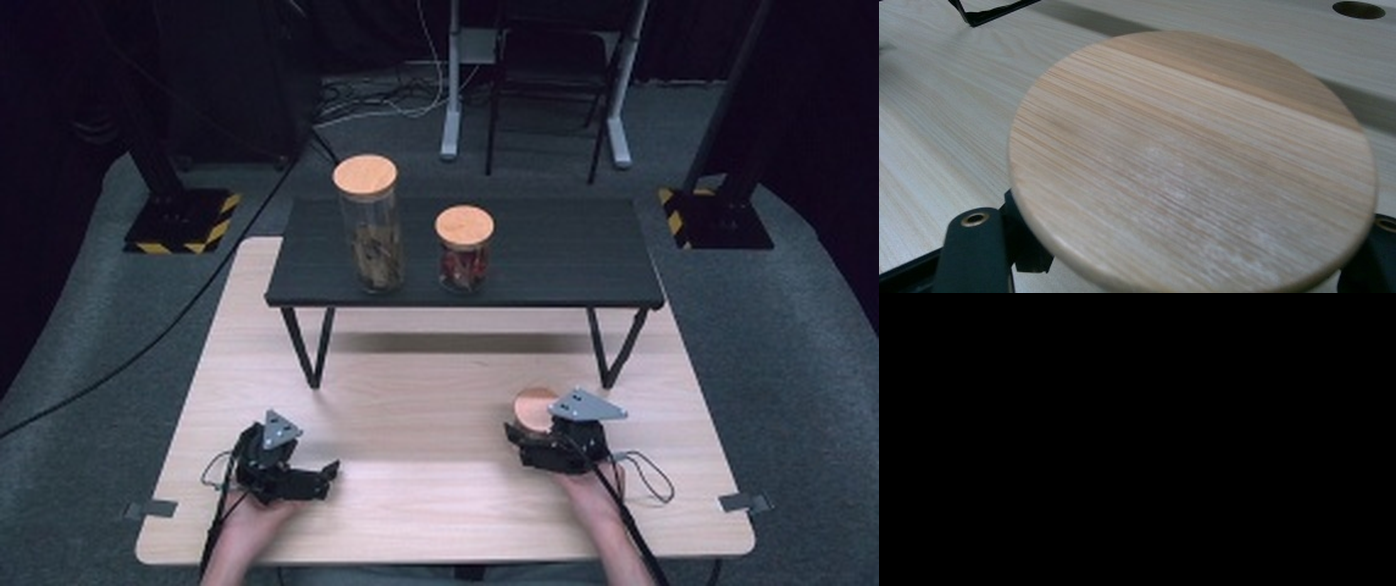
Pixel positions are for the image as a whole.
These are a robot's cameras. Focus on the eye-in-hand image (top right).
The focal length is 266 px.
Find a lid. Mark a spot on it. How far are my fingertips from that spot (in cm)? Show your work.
Where the fingertips would meet: pixel (1157, 162), depth ≈ 11.2 cm
Lid: pixel (1190, 165), depth ≈ 6.7 cm
Ahead = object depth - fingertip depth = 6.7 - 11.2 = -4.5 cm
Right of the fingertips ≈ 0.5 cm
Down from the fingertips ≈ -0.2 cm
Distance = √(ahead² + right² + down²) = √((-4.5)² + 0.5² + (-0.2)²) = 4.5 cm
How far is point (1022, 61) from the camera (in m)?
0.249
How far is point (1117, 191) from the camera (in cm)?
6.3
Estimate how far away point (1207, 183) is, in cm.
6.4
